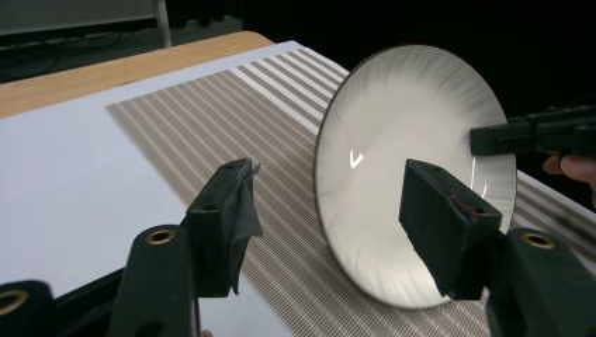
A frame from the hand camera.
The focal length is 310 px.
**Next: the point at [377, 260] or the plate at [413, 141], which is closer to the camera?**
Checking the point at [377, 260] against the plate at [413, 141], the one with less depth is the point at [377, 260].

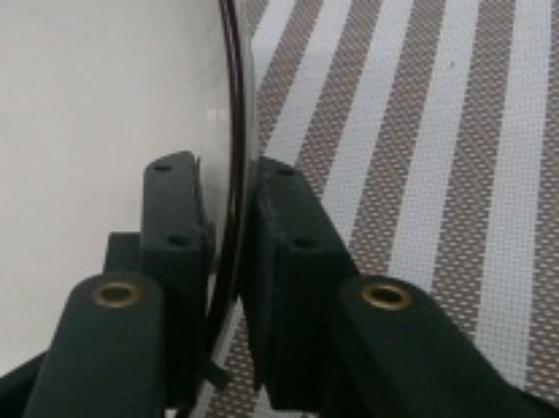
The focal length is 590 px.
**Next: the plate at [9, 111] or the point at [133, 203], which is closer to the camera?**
Checking the plate at [9, 111] against the point at [133, 203], the one with less depth is the point at [133, 203].

